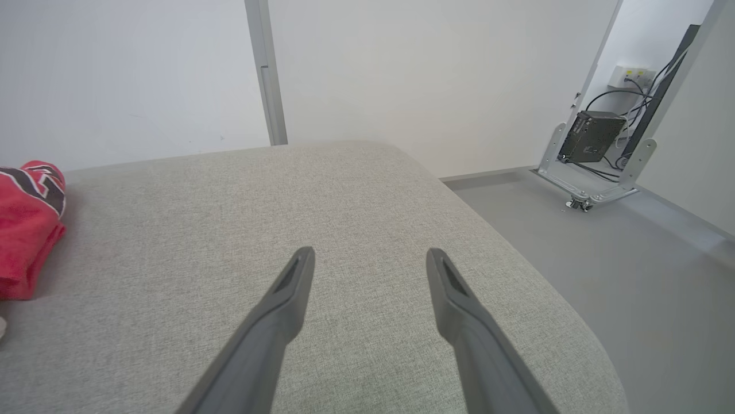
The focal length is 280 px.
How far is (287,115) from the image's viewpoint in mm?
691

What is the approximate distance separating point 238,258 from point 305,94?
537 millimetres

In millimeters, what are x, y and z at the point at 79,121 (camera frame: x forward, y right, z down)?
(517, -555, -165)

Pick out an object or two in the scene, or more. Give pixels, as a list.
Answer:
- garment (28, 229)

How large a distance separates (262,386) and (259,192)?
0.287 meters

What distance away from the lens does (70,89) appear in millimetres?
487

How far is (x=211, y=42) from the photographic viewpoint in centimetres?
52.8

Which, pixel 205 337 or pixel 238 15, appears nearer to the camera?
pixel 205 337

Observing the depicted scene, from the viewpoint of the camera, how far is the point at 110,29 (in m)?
0.463

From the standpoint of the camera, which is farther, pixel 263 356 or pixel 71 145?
pixel 71 145

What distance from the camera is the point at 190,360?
0.586 ft

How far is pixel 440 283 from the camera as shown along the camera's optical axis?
0.088 meters

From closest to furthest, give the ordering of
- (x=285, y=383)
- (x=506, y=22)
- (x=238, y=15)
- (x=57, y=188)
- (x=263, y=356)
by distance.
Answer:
(x=263, y=356) < (x=285, y=383) < (x=57, y=188) < (x=238, y=15) < (x=506, y=22)

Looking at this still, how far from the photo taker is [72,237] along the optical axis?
9.80 inches

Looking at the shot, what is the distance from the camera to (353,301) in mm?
223

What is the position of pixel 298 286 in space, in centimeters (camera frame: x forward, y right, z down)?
(8.9, -2.1, 2.5)

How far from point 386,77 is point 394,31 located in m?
0.104

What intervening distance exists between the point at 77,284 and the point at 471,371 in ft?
0.957
